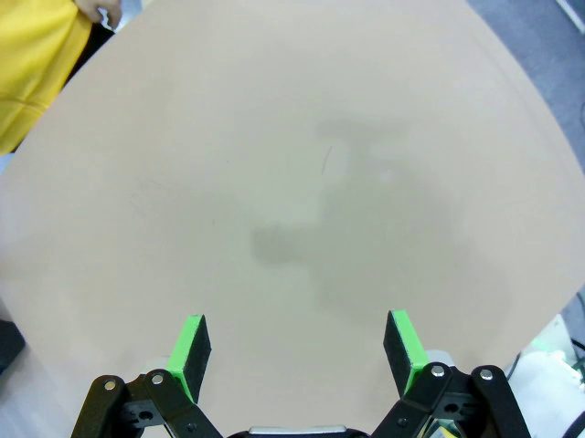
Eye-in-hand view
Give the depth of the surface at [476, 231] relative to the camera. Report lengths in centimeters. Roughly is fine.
Roughly 30 cm.
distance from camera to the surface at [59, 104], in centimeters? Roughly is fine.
Roughly 31 cm.
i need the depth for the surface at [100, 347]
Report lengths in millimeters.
Roughly 334 mm.
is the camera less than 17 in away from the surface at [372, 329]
Yes.
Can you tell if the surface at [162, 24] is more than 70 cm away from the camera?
No.
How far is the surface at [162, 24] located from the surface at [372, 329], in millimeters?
Roughly 397 mm.
